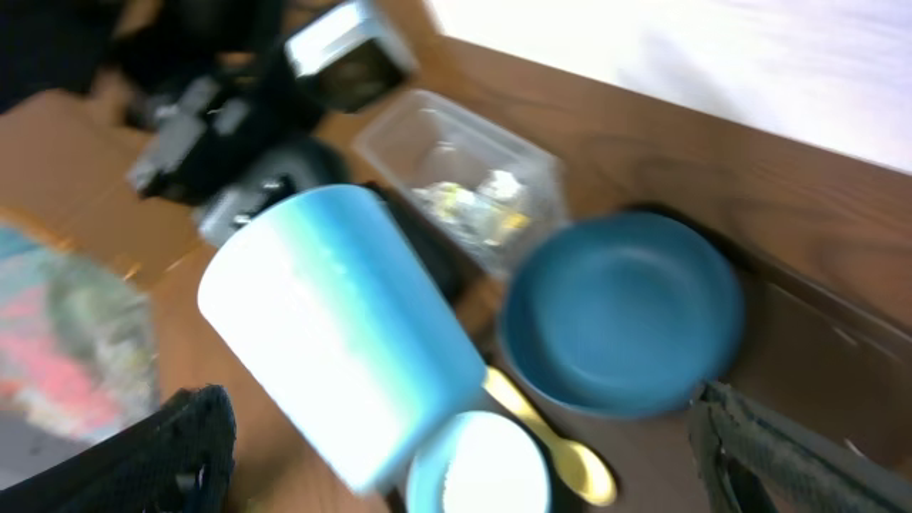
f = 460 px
Operator: From the gripper camera's point of view, where exactly is the blue cup? Please answer with x, y, z in cm using the axes x forward, y left, z up.
Robot: (13.4, 3.7, -1.5)
